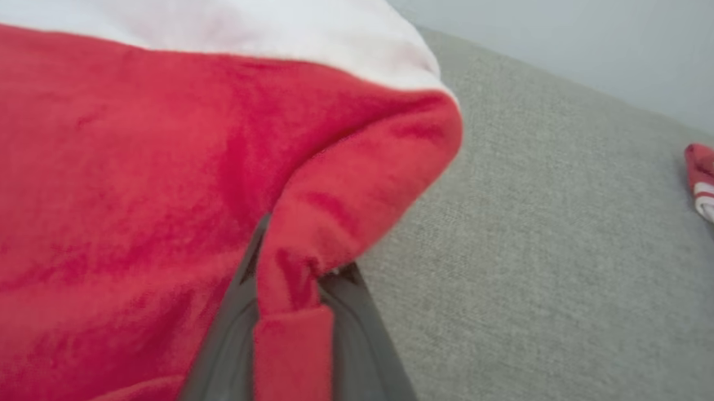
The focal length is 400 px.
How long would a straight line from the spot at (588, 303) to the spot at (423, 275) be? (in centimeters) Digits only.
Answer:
5.6
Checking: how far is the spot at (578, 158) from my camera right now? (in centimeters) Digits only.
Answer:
18.3
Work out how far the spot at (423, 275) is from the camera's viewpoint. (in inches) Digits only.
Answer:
5.1
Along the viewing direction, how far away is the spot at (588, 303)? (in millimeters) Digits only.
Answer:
137
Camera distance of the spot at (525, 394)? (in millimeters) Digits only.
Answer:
115
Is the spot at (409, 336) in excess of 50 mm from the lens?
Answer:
yes
